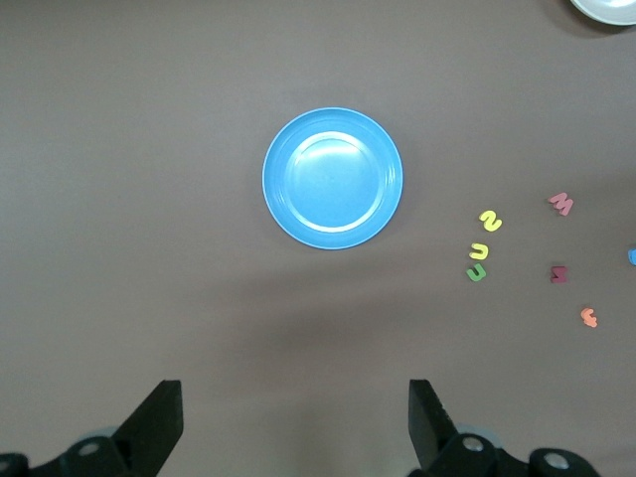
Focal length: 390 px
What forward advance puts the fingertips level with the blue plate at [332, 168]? For the fingertips to be even with the blue plate at [332, 168], the arm must advance 40.5 cm.
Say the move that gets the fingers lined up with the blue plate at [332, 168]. The in-plane displacement between the gripper axis and the blue plate at [332, 168] amounts to 2.6 cm to the right and 13.5 cm up.
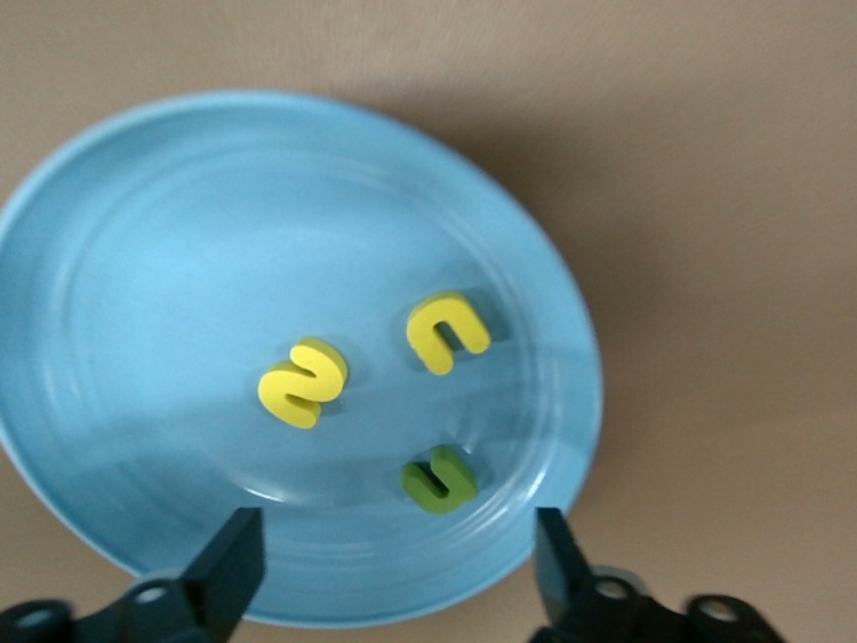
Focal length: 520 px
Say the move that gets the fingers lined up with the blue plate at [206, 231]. The in-plane displacement between the gripper axis and the blue plate at [206, 231] amounts to 5.9 cm to the left and 9.2 cm up.
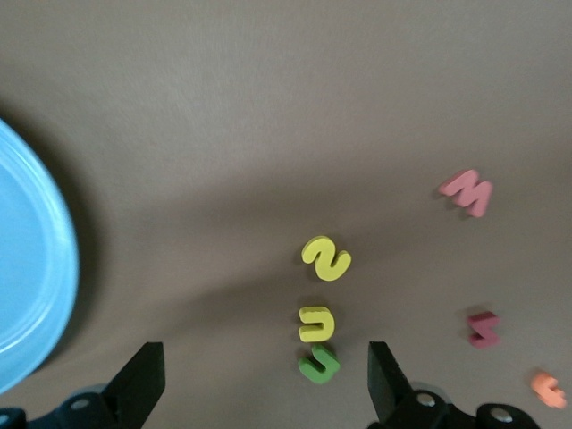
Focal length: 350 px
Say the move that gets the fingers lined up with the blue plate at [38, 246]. The in-plane displacement between the gripper axis and the blue plate at [38, 246] amounts to 13.7 cm to the left and 4.2 cm up.
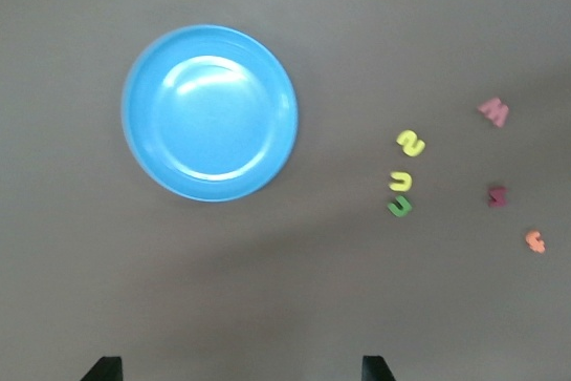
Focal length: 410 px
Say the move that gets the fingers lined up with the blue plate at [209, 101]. The in-plane displacement between the gripper axis and the blue plate at [209, 101] amounts to 6.1 cm to the left and 16.3 cm up.
